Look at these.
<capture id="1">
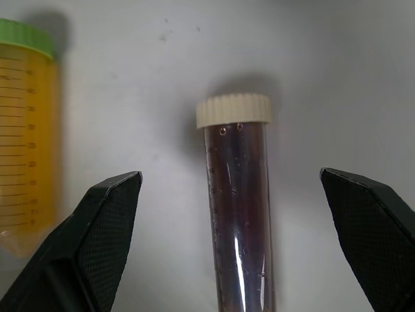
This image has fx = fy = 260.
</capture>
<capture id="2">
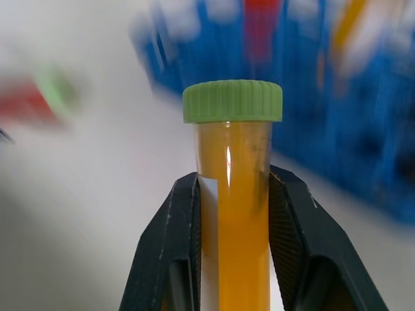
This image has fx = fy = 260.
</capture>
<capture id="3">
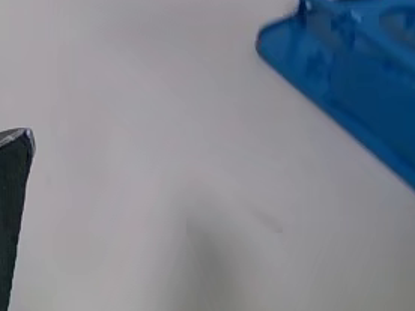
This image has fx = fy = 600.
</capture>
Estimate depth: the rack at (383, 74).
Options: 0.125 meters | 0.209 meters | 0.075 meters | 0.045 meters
0.209 meters
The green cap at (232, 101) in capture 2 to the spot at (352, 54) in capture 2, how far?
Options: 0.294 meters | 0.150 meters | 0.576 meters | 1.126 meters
0.150 meters
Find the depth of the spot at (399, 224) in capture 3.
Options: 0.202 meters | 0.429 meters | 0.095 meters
0.202 meters
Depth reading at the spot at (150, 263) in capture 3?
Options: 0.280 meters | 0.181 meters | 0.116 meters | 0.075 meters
0.181 meters
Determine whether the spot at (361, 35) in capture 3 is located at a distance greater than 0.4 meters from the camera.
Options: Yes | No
No
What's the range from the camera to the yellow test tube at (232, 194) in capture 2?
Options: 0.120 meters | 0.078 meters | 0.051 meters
0.078 meters
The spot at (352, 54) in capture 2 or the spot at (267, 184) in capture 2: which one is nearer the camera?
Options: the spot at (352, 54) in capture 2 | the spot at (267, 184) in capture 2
the spot at (267, 184) in capture 2
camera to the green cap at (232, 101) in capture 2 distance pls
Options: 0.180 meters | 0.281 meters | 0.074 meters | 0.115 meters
0.074 meters
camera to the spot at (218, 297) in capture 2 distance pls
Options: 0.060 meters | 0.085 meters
0.085 meters
